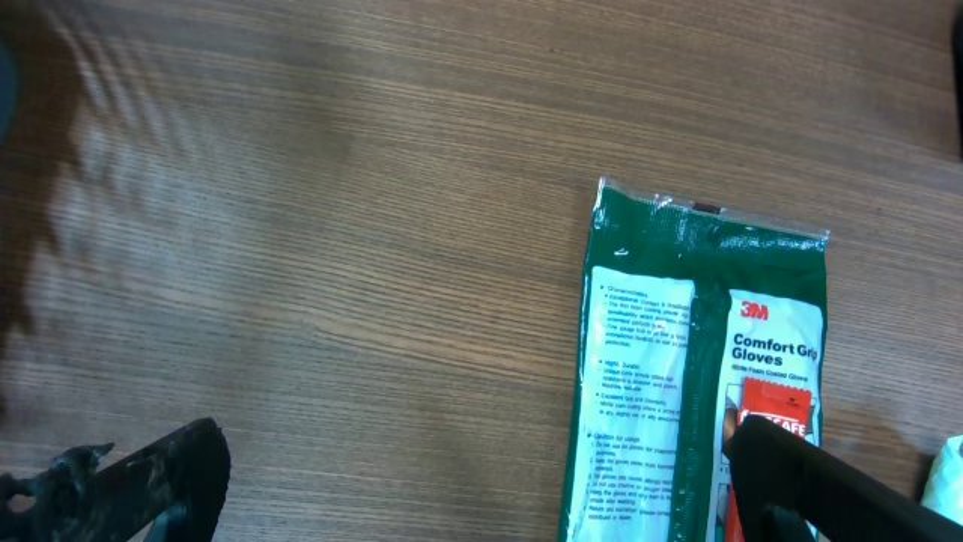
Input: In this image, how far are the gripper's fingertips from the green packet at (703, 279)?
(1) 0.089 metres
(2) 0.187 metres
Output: (2) 0.187 metres
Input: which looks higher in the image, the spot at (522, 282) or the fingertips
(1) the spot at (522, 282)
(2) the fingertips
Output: (1) the spot at (522, 282)
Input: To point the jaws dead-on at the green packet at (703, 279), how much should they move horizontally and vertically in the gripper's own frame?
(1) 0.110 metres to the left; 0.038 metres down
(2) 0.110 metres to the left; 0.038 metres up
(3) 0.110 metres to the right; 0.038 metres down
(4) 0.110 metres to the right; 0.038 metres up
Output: (3) 0.110 metres to the right; 0.038 metres down
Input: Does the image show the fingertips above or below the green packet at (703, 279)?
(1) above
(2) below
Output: (2) below
